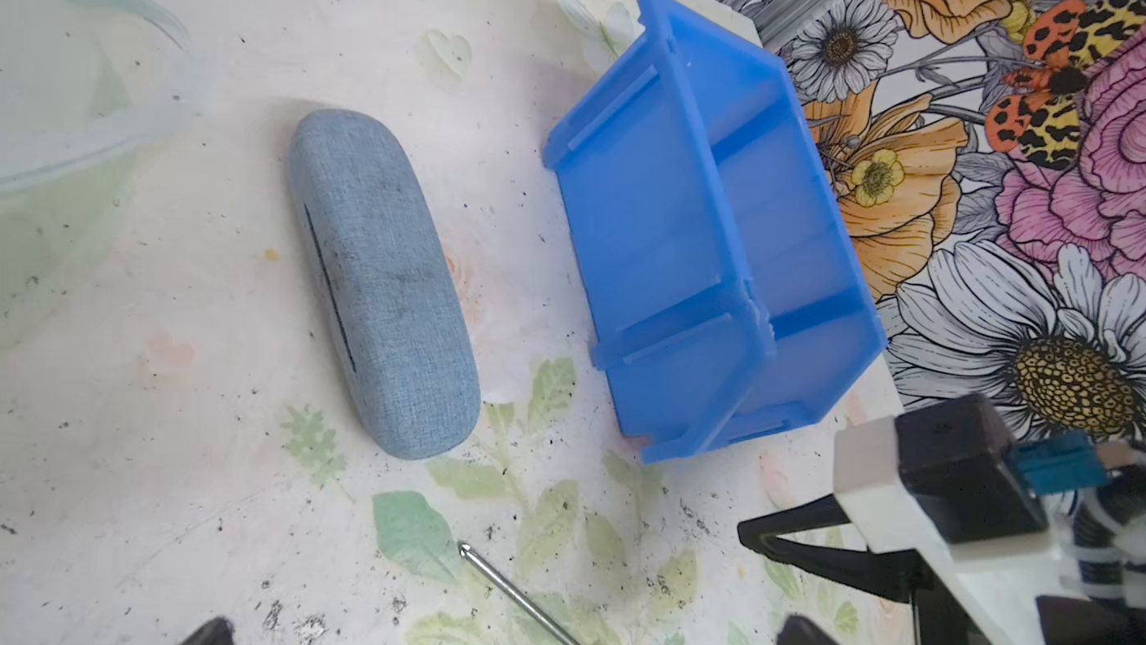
**Question:** Is there more horizontal room between the grey-blue case at (x=369, y=231) and the left edge of the photo than between it and the right edge?
**Answer:** no

**Question:** Would panning the wrist camera slightly left bring the grey-blue case at (x=369, y=231) nearer the image centre?
**Answer:** yes

